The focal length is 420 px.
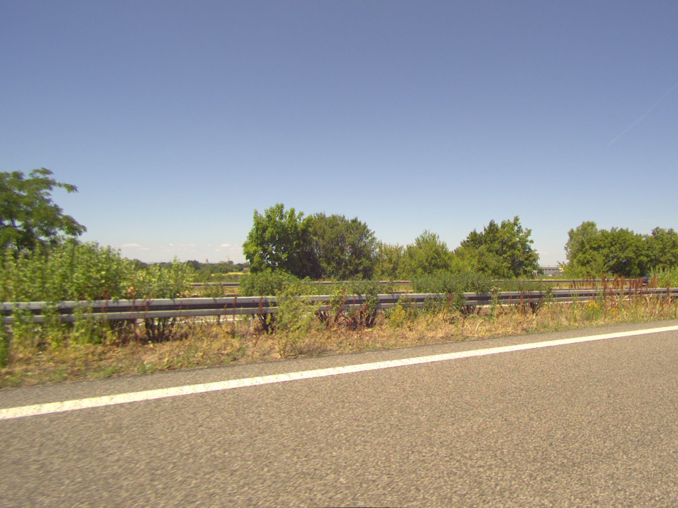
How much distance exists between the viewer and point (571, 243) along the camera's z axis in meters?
62.8

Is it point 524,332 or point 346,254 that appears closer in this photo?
point 524,332

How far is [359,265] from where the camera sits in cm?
3580

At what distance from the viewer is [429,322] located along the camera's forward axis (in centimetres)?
799

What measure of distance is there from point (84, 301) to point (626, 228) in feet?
222

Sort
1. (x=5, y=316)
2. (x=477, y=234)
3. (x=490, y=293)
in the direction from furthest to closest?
(x=477, y=234) > (x=490, y=293) > (x=5, y=316)

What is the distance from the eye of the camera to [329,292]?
325 inches

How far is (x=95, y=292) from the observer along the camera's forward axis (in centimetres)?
665

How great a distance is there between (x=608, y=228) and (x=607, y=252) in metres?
3.98

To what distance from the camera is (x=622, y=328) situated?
889cm

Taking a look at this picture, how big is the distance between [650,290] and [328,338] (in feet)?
41.5

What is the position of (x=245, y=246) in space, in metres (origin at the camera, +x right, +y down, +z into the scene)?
(-6.84, -0.55, 31.15)

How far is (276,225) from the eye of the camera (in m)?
33.6

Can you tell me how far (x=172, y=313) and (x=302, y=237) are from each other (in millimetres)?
26209

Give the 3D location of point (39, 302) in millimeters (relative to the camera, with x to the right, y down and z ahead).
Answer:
(-4252, 660, 6193)

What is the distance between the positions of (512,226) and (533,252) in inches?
152

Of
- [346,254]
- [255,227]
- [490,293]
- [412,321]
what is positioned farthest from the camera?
[346,254]

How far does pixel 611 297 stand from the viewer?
12.6m

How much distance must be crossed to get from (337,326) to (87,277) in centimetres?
411

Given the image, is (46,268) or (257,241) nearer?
(46,268)

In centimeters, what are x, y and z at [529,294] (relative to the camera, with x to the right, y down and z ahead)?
(518, 106, 1106)

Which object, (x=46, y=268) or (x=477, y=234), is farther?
(x=477, y=234)

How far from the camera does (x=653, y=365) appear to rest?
5736 mm
